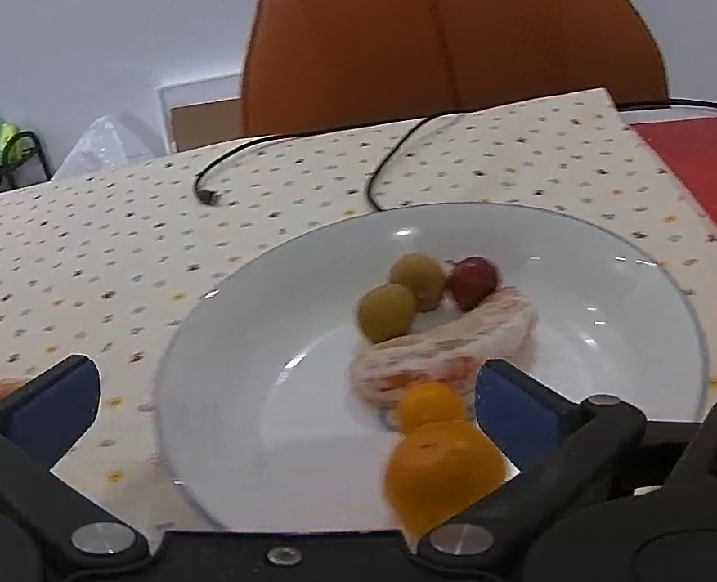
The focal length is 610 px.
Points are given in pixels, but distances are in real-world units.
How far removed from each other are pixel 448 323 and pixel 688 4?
1.322m

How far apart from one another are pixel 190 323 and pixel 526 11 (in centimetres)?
55.0

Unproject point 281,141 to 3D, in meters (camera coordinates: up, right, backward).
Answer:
(0.132, -0.067, -0.526)

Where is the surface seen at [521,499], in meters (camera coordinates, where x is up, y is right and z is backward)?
(-0.025, 0.020, -0.069)

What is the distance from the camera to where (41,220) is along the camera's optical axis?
479 mm

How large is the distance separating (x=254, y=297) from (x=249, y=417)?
0.062 metres

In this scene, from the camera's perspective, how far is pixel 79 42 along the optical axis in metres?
1.598

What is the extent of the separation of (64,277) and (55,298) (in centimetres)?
2.6

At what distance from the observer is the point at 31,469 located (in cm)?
6.8

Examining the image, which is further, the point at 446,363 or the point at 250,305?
the point at 250,305

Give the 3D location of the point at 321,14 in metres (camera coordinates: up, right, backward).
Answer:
(0.284, -0.034, -0.585)

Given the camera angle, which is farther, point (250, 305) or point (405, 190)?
point (405, 190)

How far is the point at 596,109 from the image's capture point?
0.475 metres

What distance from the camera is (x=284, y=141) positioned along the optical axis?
526mm

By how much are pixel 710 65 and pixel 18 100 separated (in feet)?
6.536

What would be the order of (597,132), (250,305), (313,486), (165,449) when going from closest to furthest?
(165,449) < (313,486) < (250,305) < (597,132)

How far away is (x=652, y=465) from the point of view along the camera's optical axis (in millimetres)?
85

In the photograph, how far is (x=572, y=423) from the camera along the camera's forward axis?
3.87 inches

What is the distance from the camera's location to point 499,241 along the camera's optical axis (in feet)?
0.957

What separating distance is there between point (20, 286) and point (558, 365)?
1.153 feet

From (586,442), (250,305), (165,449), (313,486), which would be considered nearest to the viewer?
(586,442)

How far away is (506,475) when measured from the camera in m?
0.186

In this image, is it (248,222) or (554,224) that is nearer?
(554,224)
